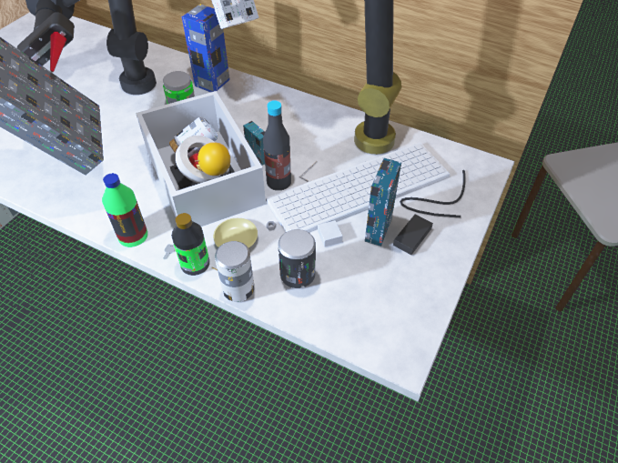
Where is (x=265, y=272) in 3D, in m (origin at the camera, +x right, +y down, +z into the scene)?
(-0.092, 0.086, 1.166)

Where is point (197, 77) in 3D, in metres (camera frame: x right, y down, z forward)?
(-0.313, -0.431, 1.542)

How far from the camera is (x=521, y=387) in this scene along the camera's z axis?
1.960 metres

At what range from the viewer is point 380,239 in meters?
1.190

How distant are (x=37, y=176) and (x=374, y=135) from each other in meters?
0.825

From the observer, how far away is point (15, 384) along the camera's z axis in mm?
1982

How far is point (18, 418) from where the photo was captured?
1904 mm

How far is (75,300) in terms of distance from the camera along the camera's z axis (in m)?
2.197

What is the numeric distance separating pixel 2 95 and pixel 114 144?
0.417 m

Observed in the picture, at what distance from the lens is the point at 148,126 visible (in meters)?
1.342

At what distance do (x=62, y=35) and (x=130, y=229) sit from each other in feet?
1.522

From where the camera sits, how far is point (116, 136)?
143.6 cm

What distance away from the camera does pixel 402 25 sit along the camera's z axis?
5.134 feet

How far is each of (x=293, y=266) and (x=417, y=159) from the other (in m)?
0.483

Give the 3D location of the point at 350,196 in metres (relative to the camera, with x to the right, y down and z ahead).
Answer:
(0.098, -0.083, 1.285)

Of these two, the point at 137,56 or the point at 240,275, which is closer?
the point at 240,275

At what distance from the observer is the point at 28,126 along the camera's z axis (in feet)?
3.469

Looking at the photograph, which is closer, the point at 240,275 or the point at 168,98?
the point at 240,275

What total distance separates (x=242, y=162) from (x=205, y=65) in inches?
14.10

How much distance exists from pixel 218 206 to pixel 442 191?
0.530m
